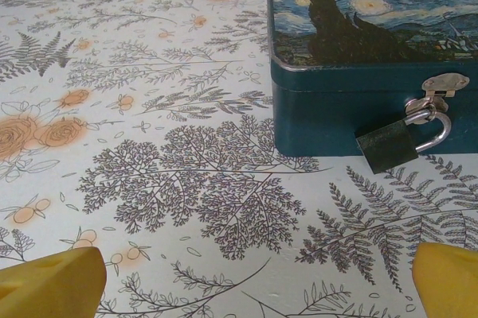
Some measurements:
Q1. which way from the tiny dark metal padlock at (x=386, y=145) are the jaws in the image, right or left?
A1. left

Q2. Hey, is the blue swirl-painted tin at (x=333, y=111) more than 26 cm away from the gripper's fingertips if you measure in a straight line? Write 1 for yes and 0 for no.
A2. 0

